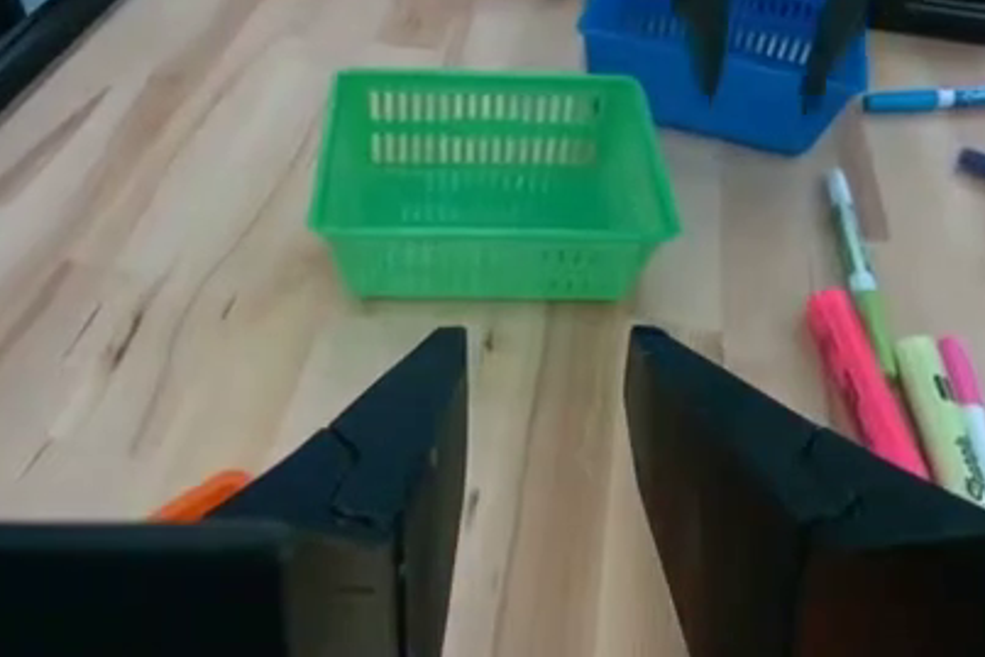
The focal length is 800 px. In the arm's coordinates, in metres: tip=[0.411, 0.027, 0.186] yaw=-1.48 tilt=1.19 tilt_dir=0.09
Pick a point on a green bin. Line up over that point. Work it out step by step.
Green bin: at (487, 186)
Where the gripper would land: below the image
Error right in the image ≈ -0.007 m
Error up in the image ≈ 0.257 m
Image right, in the arm's axes = (cos(yaw), sin(yaw)) = (cos(-1.48), sin(-1.48)) = (0.091, -0.996)
Image up, in the arm's axes = (-sin(yaw), cos(yaw)) = (0.996, 0.091)
Move = error right * image right + error up * image up = -0.007 * (0.091, -0.996) + 0.257 * (0.996, 0.091) = (0.255, 0.030) m
Goal = tip + move = (0.411, 0.027) + (0.255, 0.030) = (0.666, 0.057) m
Length of the move = sqrt(0.255^2 + 0.030^2) = 0.257 m
Lined up to begin with (within 0.02 m)? 0.257 >= 0.02, so no
